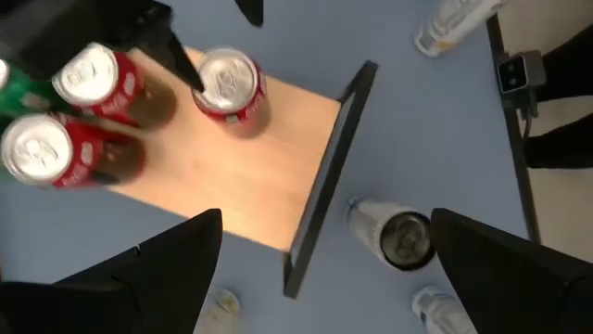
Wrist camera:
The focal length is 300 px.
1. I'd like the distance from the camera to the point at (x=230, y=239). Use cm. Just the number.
40.7
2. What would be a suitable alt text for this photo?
A top-down view of red cans on a wooden platform, with other containers on a blue-grey surface around it.
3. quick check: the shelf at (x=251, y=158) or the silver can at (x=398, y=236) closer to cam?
silver can
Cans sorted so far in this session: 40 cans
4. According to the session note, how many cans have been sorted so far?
40 cans
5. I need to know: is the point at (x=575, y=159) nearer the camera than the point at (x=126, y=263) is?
nope
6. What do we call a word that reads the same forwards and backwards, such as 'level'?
A word that reads the same in both directions is called a palindrome.
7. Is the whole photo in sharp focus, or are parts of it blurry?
Parts of the photo are blurry, including some of the objects near the edges.
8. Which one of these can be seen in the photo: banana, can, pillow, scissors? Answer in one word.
Can
